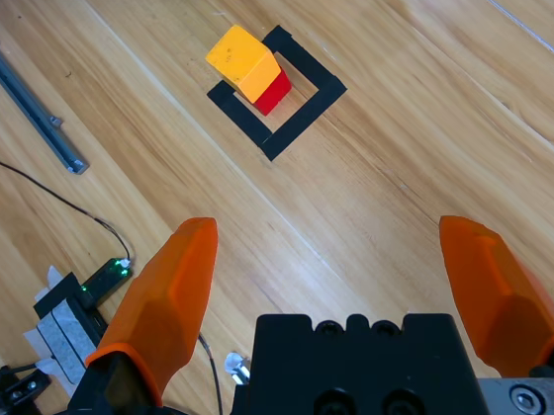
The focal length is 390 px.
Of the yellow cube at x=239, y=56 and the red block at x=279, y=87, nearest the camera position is the yellow cube.
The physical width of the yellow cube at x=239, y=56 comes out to 0.053 m.
